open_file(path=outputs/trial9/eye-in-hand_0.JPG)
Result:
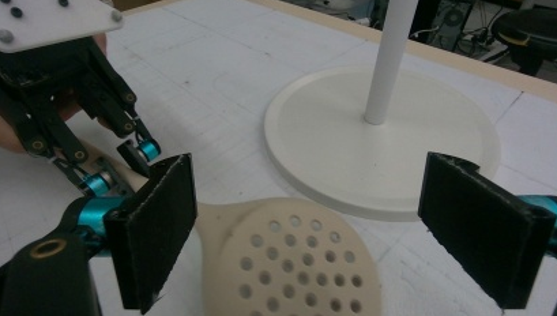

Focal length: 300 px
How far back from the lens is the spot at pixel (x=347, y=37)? The camera's distance to the spot at pixel (x=347, y=37) comes out to 17.5 inches.
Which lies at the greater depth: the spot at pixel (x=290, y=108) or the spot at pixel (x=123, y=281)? Between the spot at pixel (x=290, y=108) and the spot at pixel (x=123, y=281), the object deeper in the scene is the spot at pixel (x=290, y=108).
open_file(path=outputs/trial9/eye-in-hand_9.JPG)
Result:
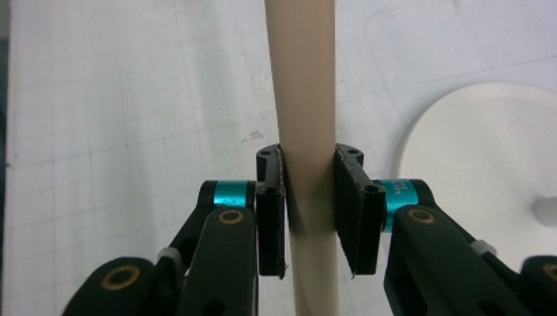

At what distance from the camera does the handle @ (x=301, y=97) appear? The estimated depth of the handle @ (x=301, y=97) from the camera is 3.1 inches.
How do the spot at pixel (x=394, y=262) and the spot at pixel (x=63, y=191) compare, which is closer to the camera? Between the spot at pixel (x=394, y=262) and the spot at pixel (x=63, y=191), the one more in the foreground is the spot at pixel (x=394, y=262).
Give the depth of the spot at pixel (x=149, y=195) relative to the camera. Judging by eye, the spot at pixel (x=149, y=195) is 7.5 inches from the camera.
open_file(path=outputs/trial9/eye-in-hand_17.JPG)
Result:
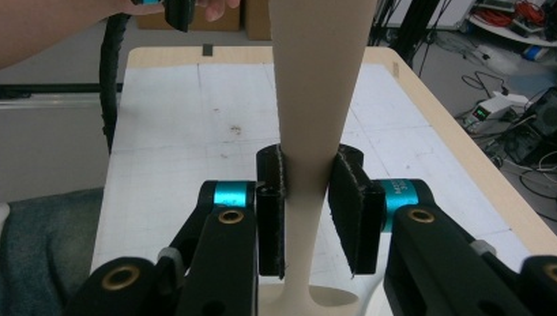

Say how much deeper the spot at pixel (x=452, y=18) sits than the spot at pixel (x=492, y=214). The distance from the camera to the spot at pixel (x=452, y=18) minus the distance to the spot at pixel (x=492, y=214) comes out to 84.1 inches.
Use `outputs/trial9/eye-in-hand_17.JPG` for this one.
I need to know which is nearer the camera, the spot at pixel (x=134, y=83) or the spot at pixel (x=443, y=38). Looking at the spot at pixel (x=134, y=83) and the spot at pixel (x=443, y=38), the camera sits closer to the spot at pixel (x=134, y=83).
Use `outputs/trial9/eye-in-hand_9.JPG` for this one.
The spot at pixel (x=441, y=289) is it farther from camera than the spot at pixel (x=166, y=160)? no
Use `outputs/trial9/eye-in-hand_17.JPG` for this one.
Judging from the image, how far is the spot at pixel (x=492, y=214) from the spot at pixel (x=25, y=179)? The spot at pixel (x=25, y=179) lies at a distance from the spot at pixel (x=492, y=214) of about 53.9 inches.
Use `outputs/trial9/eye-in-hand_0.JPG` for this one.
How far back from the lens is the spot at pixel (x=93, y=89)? The depth of the spot at pixel (x=93, y=89) is 8.1 inches.
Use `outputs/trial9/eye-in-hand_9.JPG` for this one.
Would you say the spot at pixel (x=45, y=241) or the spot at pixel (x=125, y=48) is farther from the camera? Of the spot at pixel (x=45, y=241) and the spot at pixel (x=125, y=48), the one sitting further away is the spot at pixel (x=125, y=48).
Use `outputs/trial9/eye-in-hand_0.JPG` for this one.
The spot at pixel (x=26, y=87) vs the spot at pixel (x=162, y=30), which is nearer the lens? Between the spot at pixel (x=26, y=87) and the spot at pixel (x=162, y=30), the one more in the foreground is the spot at pixel (x=26, y=87).
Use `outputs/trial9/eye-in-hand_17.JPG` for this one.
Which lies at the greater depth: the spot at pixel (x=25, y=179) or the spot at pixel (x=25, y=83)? For the spot at pixel (x=25, y=179) versus the spot at pixel (x=25, y=83), the deeper object is the spot at pixel (x=25, y=83).
